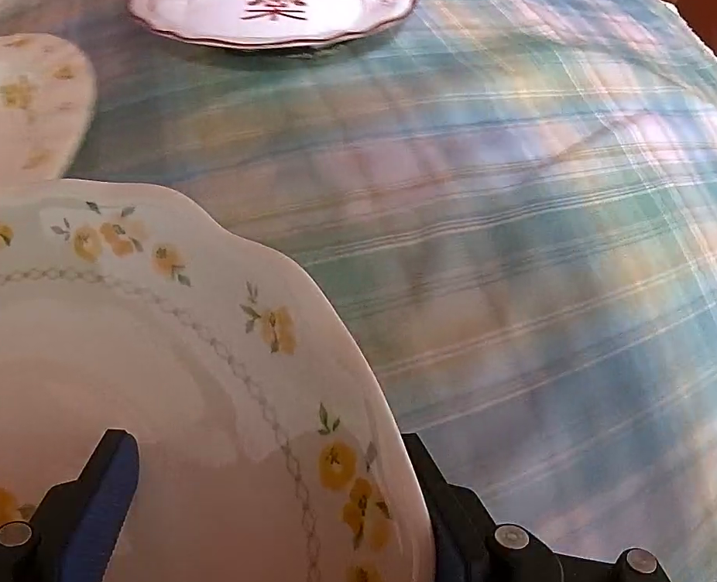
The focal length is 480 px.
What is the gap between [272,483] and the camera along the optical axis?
103 millimetres

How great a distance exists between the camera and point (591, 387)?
178 mm

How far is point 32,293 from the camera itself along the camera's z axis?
119 millimetres

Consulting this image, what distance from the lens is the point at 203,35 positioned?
19.9 cm

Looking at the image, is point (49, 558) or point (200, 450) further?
point (200, 450)

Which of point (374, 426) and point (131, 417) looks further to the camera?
point (131, 417)

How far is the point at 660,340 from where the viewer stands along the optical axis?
0.633ft

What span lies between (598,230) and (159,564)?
0.745 feet

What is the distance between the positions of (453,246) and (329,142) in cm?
7.5

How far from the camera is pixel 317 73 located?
9.43 inches

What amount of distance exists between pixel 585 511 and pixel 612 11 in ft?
1.391

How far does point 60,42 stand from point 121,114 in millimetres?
58

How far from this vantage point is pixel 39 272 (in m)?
0.120

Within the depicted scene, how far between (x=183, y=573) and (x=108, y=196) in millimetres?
103

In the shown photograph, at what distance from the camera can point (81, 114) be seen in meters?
0.169

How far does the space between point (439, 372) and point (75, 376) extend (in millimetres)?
123

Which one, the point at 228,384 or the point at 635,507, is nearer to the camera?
the point at 228,384

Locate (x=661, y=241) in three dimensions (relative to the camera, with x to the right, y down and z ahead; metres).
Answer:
(0.166, -0.029, 0.220)

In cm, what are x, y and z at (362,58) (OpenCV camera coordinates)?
(0.8, -13.2, 25.1)

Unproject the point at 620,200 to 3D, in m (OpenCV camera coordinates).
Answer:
(0.143, -0.049, 0.227)

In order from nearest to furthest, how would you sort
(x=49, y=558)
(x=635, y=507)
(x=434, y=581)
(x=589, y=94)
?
(x=49, y=558), (x=434, y=581), (x=635, y=507), (x=589, y=94)

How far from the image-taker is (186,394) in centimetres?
11.5

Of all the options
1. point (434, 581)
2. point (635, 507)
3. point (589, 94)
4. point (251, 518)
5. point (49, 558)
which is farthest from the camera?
point (589, 94)
